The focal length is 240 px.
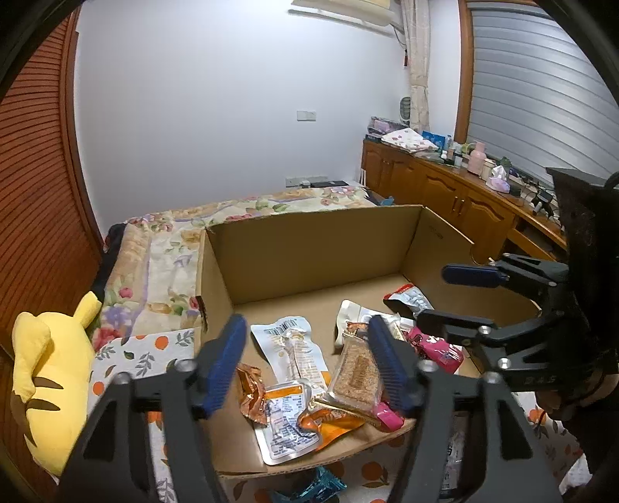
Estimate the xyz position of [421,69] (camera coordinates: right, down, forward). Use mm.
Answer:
(955, -1574, 1356)

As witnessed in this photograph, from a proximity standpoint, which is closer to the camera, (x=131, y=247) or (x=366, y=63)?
(x=131, y=247)

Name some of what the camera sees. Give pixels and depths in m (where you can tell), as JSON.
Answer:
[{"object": "open cardboard box", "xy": [310, 239], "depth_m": 0.292}, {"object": "yellow plush toy", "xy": [50, 383]}, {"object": "teal wrapper", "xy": [317, 486]}, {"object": "silver sausage pouch", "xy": [293, 348], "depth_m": 0.243}, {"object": "orange-print cloth", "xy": [142, 348], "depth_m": 0.236}, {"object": "red-and-white pouch", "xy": [407, 296], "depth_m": 0.312}]

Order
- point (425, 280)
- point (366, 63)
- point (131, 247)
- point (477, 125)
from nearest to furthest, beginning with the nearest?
point (425, 280) → point (131, 247) → point (477, 125) → point (366, 63)

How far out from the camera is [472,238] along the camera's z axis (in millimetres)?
1201

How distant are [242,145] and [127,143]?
96.3cm

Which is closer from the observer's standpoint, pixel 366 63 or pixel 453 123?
pixel 453 123

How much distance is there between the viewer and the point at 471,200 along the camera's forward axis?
3.781 feet

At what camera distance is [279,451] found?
157 mm

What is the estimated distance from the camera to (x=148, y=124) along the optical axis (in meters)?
1.28

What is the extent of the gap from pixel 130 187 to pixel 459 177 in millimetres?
2407

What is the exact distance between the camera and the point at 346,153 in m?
2.06

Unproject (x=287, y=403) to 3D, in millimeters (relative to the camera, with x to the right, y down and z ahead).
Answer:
(-19, 136, 190)

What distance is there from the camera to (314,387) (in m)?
0.21

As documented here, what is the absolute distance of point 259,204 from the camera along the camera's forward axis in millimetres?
1215

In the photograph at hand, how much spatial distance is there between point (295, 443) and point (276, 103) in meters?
1.99

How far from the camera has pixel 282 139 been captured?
1.79 meters

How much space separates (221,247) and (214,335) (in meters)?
0.12
